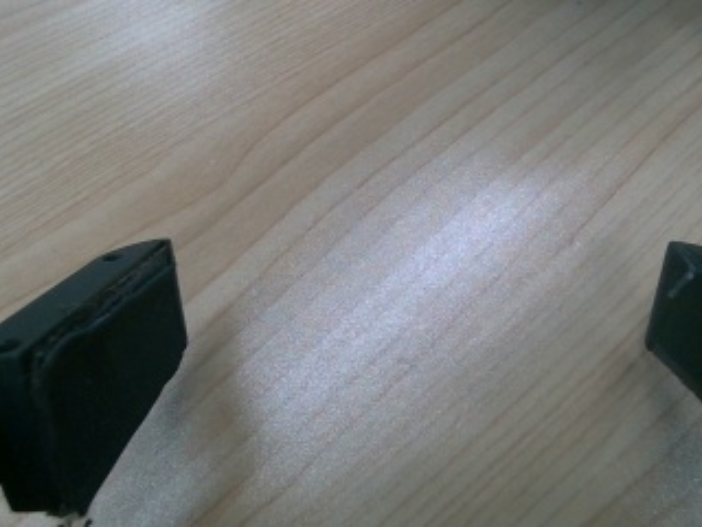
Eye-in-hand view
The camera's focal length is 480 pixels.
> Roughly how far is the surface at (402,165) from the surface at (503,227) in the actual scene? Measure in centimeters. A rough figure will do.
3
> What's farther from the viewpoint: the surface at (395,128) or the surface at (211,451)?
surface at (395,128)
> The surface at (25,277) is how far from the camera? Measure in centimeters. A rough figure will do.
12
> Depth of the surface at (694,189) from the viewer? Measure in centimeters. A rough figure will do.
11
> Is the surface at (402,165) nearer than 5 cm to the camera or not? True or false?
False
> Under 7.9 cm from the camera, the surface at (503,227)? True or false?
False
